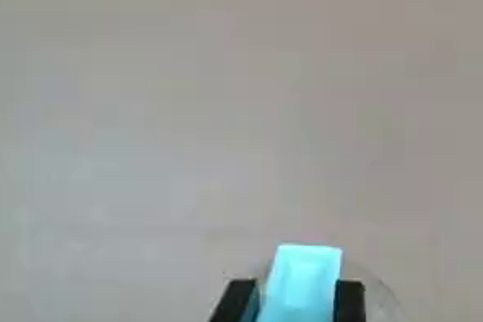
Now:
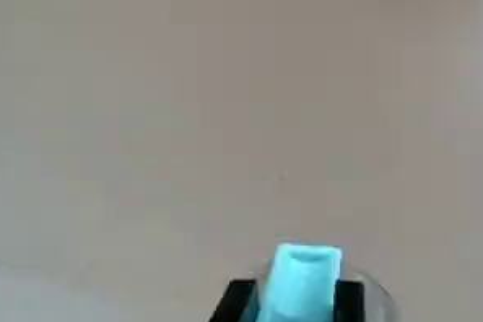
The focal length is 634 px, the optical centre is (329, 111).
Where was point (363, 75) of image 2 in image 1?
out of view
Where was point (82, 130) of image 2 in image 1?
[144, 76]
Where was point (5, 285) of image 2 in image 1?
[114, 244]
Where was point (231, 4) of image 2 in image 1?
out of view
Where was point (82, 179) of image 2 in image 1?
[155, 128]
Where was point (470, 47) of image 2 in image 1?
out of view
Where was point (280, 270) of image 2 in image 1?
moved
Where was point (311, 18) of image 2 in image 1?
out of view
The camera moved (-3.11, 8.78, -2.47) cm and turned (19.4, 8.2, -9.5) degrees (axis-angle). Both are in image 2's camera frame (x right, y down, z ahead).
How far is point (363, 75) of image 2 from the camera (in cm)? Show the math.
Match in image 1: out of view, so can't triangulate
Estimated depth ≈ 60.8 cm
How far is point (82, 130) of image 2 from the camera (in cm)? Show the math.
Match in image 1: (144, 76)
Lens distortion: small
Without the rotation = (144, 76) rotated by (-19.4, -8.2, 9.5) degrees = (23, 257)
Parallax in y = 257 - 130 = 127 px
Pixels from centre = 257 - 111 = 146 px
Depth = (focal length * move down - pixels from centre * move ahead) / parallax = (634 * 8.78 - 146 * (-2.47)) / 127 = (5566.52 - (-360.62)) / 127 = 5927.14 / 127 = 46.7 cm
